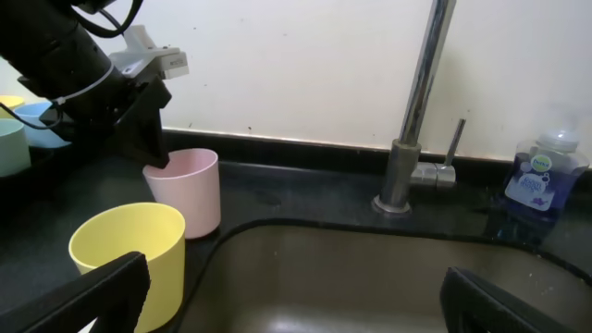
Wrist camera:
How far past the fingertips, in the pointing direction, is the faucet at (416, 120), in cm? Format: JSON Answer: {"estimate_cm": 28.9}
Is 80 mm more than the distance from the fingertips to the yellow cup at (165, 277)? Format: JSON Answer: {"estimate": false}
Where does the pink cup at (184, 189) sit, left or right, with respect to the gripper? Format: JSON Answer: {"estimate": "left"}
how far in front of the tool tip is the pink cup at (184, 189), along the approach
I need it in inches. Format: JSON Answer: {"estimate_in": 7.0}
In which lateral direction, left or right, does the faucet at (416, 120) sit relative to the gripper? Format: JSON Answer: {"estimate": "right"}
